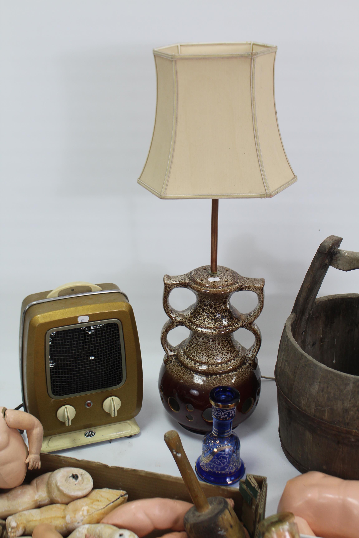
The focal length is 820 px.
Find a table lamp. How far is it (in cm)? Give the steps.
Pixel: (214, 166)
Edge pixels: (208, 430), (219, 45)
Size in pixels = sqrt((219 - 208)**2 + (430 - 45)**2) = 385 px
Physical size ~ 73.7 cm
Distance from the camera = focal length * physical size / size in pixels = 820 * 73.7 / 385 = 157.0 cm
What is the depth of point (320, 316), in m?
1.883
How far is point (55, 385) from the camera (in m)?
1.729
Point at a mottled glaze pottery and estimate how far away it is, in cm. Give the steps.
Pixel: (209, 348)
Edge pixels: (201, 432), (218, 265)
Size in pixels = sqrt((218 - 201)**2 + (432 - 265)**2) = 168 px
Physical size ~ 35.8 cm
Distance from the camera = focal length * physical size / size in pixels = 820 * 35.8 / 168 = 174.7 cm
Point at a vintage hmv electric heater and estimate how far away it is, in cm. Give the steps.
Pixel: (81, 364)
Edge pixels: (73, 283), (87, 443)
Size in pixels = sqrt((87 - 73)**2 + (443 - 283)**2) = 161 px
Physical size ~ 34.0 cm
Distance from the camera = focal length * physical size / size in pixels = 820 * 34.0 / 161 = 173.2 cm
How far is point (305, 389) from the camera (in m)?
1.601
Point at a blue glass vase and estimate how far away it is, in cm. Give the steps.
Pixel: (221, 442)
Edge pixels: (218, 483), (225, 387)
Size in pixels = sqrt((225 - 218)**2 + (483 - 387)**2) = 96 px
Physical size ~ 19.8 cm
Distance from the camera = focal length * physical size / size in pixels = 820 * 19.8 / 96 = 169.1 cm
